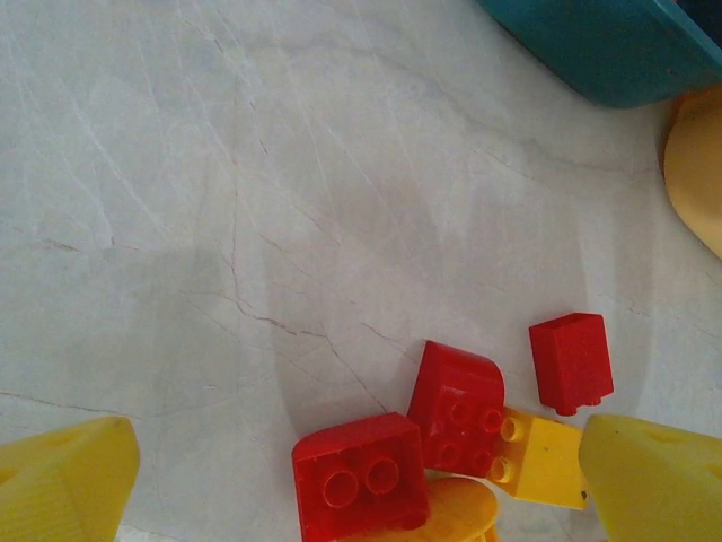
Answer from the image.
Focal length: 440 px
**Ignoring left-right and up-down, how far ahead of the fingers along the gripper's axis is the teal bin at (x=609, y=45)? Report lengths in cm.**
13.1cm

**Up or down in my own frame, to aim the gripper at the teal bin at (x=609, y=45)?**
Up

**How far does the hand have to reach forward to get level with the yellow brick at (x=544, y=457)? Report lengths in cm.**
5.4cm

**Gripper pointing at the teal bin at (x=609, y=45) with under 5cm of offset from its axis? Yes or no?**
No

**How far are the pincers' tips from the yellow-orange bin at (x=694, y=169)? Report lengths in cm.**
23.1cm

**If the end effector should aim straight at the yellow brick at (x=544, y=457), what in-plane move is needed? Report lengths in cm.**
7.3cm right, 6.8cm down

